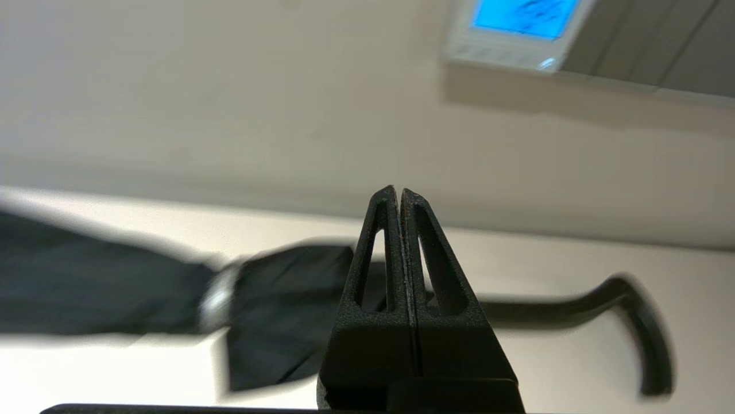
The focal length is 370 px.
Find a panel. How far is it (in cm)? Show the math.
Location: (459, 35)
Edge pixels: (447, 36), (575, 36)
Size in pixels = 575 - 447 = 128 px
True size ≈ 9.4 cm
Depth = focal length · true size / size in pixels = 370 · 9.4 / 128 = 27.2 cm
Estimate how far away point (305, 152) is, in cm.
36.5
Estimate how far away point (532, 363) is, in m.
0.309
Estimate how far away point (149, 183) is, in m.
0.392
